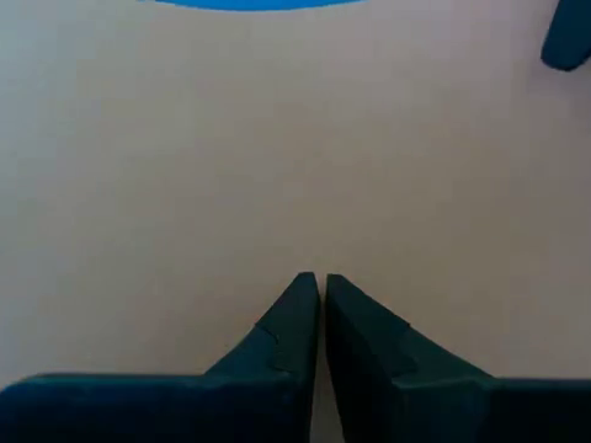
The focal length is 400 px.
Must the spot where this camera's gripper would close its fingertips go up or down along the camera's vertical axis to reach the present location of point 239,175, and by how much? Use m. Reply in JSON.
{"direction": "up", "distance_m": 0.033}

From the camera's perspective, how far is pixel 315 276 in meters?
0.106

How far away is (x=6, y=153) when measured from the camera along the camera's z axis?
0.098m

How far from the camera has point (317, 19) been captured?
0.137m

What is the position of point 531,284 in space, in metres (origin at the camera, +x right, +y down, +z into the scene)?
(0.070, 0.019, 0.120)

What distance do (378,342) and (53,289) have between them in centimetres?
7.4

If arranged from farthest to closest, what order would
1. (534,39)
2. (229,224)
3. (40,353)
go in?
(534,39)
(229,224)
(40,353)

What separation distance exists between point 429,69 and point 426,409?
0.406 ft

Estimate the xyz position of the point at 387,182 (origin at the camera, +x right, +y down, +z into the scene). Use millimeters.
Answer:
(27, -12, 121)

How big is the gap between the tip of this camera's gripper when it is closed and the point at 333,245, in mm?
15

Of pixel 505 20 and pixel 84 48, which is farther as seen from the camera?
pixel 505 20

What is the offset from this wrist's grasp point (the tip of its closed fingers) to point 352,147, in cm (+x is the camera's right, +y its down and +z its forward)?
(1.3, -4.3, 1.3)

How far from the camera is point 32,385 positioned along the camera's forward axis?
3.3cm

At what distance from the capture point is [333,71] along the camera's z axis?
131mm

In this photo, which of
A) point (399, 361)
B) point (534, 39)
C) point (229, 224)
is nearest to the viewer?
point (399, 361)

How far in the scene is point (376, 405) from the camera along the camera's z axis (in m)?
0.063

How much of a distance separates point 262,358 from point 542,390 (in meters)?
0.038

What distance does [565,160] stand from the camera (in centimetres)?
14.1

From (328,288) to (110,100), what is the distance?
79mm

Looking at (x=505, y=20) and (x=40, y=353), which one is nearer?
(x=40, y=353)

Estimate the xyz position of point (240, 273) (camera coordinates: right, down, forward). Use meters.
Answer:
(-0.014, 0.013, 0.102)

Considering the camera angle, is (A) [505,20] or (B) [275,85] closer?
(B) [275,85]

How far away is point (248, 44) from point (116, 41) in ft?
0.130

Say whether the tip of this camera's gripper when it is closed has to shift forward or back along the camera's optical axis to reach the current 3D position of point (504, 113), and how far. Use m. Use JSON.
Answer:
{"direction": "forward", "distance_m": 0.032}

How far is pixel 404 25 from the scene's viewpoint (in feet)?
0.475

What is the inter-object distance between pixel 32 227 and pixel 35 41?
0.185ft

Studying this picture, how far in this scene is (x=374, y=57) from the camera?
0.137 meters
